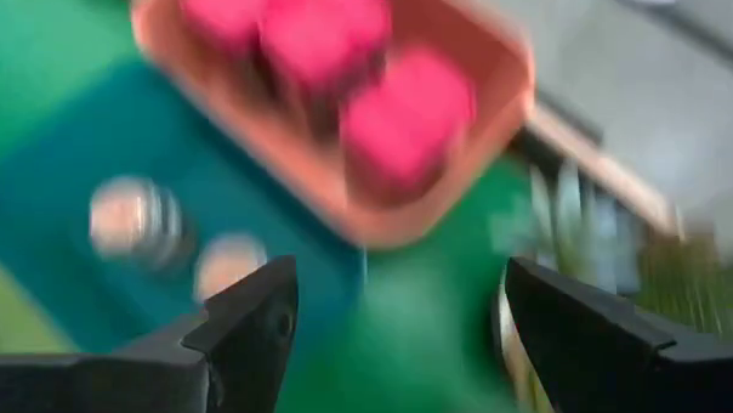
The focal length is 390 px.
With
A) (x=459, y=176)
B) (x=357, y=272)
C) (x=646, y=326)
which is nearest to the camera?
(x=646, y=326)

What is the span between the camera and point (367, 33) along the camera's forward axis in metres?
0.204

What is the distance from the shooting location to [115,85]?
19.6 cm

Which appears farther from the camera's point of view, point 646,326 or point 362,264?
point 362,264

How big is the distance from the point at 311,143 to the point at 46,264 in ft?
0.518

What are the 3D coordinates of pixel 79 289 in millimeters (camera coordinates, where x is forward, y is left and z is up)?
(218, 159, -46)

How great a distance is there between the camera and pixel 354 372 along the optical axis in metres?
0.226

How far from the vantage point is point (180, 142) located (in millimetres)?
248

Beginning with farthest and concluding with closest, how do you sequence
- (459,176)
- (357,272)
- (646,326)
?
1. (357,272)
2. (459,176)
3. (646,326)

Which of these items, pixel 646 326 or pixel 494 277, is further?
pixel 494 277

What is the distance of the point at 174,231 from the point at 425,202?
0.430 feet

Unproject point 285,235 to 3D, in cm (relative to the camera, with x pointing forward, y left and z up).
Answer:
(24.3, 5.0, -1.7)

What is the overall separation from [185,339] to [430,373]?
19.5 centimetres

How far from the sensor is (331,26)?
0.204m

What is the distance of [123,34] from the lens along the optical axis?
0.274 m

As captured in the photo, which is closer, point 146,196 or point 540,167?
point 146,196

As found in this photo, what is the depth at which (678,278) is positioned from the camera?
21.5 cm

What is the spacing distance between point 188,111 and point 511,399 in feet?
0.844

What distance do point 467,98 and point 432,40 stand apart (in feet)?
0.185

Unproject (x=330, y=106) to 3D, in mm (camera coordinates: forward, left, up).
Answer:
(214, 19, 54)

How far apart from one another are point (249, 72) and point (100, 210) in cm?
10.7

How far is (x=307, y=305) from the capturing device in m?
0.234

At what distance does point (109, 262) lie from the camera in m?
0.232
